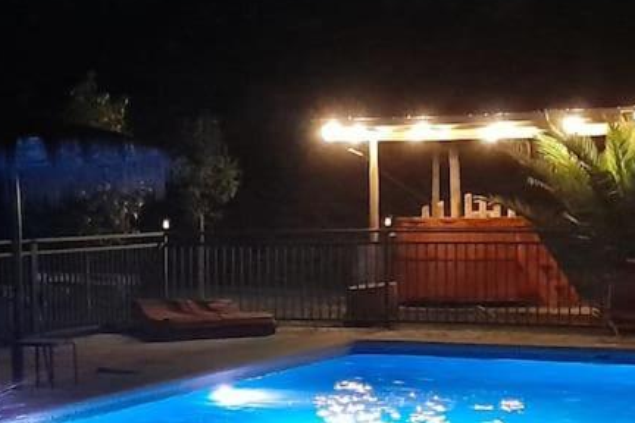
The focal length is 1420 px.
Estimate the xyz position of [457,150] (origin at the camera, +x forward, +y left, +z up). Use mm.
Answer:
(22845, -2183, 952)

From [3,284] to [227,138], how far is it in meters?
14.0

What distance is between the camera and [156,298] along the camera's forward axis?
17.0m

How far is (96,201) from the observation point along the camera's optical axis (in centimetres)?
1925

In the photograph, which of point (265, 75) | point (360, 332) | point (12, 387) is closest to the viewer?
point (12, 387)

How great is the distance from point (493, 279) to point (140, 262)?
4.37 metres

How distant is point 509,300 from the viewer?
17.9m

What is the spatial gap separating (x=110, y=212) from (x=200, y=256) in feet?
6.95

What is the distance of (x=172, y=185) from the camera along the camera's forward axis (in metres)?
22.9

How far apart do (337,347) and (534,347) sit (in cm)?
196

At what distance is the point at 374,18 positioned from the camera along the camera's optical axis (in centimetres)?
3307

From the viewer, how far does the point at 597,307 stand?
57.5 ft

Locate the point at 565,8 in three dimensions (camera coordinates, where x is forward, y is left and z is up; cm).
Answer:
(3088, -514, 426)

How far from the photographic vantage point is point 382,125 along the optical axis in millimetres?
18750

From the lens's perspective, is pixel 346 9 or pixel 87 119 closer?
pixel 87 119

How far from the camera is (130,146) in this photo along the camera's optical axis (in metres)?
11.0

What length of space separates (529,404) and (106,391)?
3882mm

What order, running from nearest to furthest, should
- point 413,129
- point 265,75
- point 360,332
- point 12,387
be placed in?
point 12,387, point 360,332, point 413,129, point 265,75

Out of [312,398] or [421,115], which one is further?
[421,115]

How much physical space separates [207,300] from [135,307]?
158 centimetres

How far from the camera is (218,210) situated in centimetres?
2435

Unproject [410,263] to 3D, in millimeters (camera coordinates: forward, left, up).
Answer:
(18277, -1171, -665)

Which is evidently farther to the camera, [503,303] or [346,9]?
[346,9]
